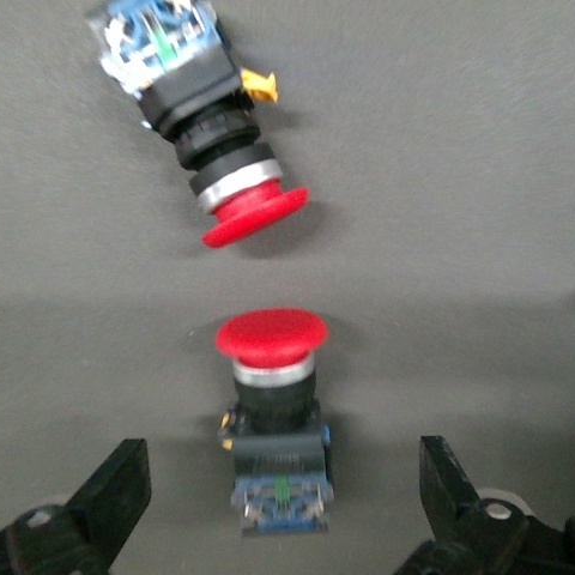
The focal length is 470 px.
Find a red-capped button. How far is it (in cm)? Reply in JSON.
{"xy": [265, 338], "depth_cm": 15.4}
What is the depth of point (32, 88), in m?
0.16
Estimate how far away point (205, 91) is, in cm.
13.6
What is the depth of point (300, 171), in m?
0.17
